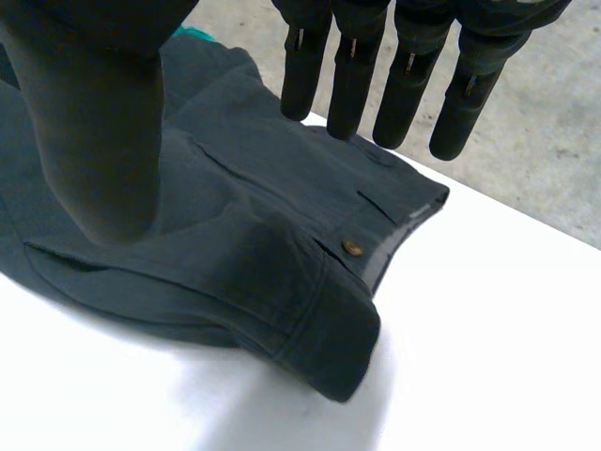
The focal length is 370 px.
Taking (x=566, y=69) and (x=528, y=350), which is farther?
(x=566, y=69)

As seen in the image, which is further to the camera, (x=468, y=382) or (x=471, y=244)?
(x=471, y=244)

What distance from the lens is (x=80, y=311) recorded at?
31.0 centimetres

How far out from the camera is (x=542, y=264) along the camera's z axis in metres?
0.514

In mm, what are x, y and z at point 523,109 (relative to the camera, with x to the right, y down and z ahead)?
(345, -172, 559)

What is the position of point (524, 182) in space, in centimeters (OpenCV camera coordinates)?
(36.5, -6.4, 59.0)

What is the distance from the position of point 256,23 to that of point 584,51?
548 millimetres

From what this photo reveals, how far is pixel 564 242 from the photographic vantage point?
0.566 m

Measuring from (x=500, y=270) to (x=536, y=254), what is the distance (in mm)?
88

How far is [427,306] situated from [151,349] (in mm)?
285

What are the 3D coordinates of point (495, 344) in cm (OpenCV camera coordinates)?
(21.3, 13.1, 39.4)

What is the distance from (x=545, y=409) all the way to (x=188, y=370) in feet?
1.105

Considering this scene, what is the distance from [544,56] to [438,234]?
0.302 metres

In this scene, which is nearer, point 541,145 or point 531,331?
point 531,331

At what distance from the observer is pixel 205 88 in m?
0.489

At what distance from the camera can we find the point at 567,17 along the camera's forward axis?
50.2 cm

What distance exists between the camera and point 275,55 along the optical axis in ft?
2.395

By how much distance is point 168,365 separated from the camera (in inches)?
11.70

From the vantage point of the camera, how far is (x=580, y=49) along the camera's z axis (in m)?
0.506

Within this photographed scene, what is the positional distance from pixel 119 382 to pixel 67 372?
0.040 m

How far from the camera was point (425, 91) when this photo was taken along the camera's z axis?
24.23 inches

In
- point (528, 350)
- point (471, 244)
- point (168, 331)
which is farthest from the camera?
point (471, 244)

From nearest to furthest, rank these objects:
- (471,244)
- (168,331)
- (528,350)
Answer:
1. (168,331)
2. (528,350)
3. (471,244)
